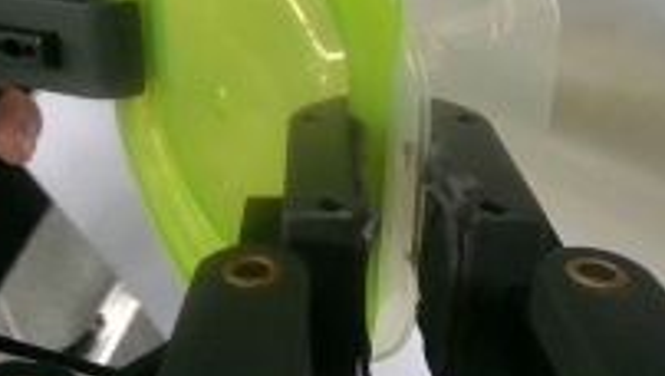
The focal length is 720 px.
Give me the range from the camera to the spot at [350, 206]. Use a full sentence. Measured from the camera, the spot at [350, 206] is 7.8cm away.
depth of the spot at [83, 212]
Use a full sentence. The spot at [83, 212] has a depth from the camera of 43.0cm.
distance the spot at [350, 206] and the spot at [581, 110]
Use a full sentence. The 3D distance between the spot at [350, 206] and the spot at [581, 110] comes to 18.6cm.
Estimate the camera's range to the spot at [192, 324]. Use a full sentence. The spot at [192, 324] appears at a camera distance of 6.3cm.
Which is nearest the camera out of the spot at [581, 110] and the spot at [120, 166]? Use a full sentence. The spot at [581, 110] and the spot at [120, 166] differ in depth, and the closer of them is the spot at [581, 110].
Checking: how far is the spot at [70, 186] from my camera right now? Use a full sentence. The estimated depth of the spot at [70, 186] from the camera is 45.1cm.
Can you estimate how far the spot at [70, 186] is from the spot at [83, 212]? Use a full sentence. The segment joining the spot at [83, 212] and the spot at [70, 186] has a length of 3.1cm.
